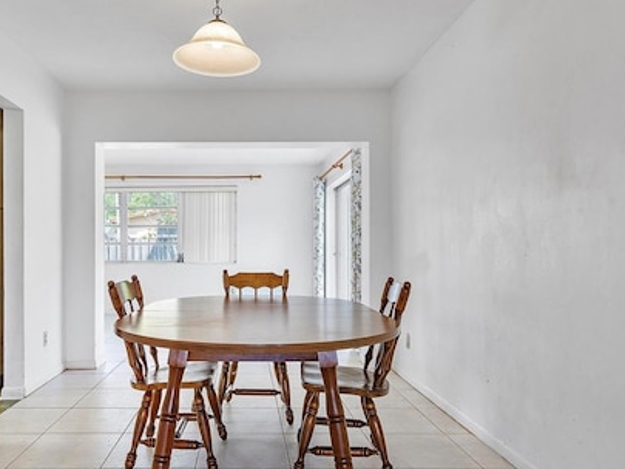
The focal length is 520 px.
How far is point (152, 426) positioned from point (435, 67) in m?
2.84

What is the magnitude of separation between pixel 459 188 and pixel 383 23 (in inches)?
43.7

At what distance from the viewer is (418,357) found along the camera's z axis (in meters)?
3.94

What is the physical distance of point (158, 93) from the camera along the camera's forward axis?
437cm

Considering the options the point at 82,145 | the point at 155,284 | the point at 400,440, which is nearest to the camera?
the point at 400,440

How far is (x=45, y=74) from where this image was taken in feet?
12.4

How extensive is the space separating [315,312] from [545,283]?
3.25 ft

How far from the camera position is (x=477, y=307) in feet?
9.73

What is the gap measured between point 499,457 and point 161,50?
3157mm

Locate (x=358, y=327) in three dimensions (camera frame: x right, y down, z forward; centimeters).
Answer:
(17, 36, 205)

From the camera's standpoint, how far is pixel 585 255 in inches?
82.5

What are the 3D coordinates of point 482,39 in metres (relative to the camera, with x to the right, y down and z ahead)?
(0.89, -1.05, 2.98)

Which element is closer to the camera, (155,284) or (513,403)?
(513,403)

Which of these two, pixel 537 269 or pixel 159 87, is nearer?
pixel 537 269

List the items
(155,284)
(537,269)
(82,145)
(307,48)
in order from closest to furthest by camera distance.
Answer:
(537,269) → (307,48) → (82,145) → (155,284)

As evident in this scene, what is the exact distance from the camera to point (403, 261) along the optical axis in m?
4.29

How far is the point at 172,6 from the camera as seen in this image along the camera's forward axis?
288cm

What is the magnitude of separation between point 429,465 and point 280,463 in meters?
0.70

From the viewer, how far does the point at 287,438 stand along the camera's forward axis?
2757mm

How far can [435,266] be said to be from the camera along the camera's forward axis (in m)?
3.60

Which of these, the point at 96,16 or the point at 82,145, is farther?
the point at 82,145

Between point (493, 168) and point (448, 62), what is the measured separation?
96 centimetres

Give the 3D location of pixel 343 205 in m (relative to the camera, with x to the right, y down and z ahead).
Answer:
(0.37, -0.37, 6.87)
